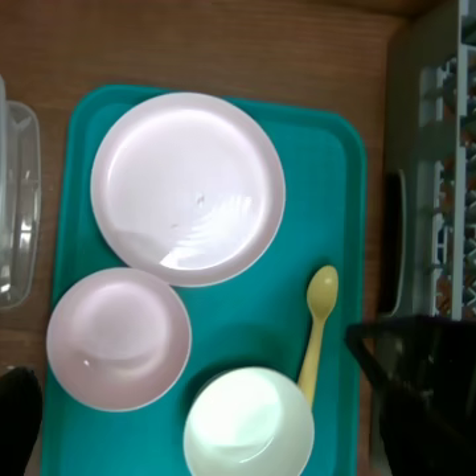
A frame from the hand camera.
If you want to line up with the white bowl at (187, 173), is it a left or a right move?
left
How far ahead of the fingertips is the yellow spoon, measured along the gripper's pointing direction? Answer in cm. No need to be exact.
about 30 centimetres
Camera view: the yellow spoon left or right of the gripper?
right
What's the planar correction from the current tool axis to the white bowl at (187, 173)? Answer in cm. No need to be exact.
left 3 centimetres, down 6 centimetres
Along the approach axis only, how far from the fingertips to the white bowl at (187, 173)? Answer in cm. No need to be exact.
about 34 centimetres
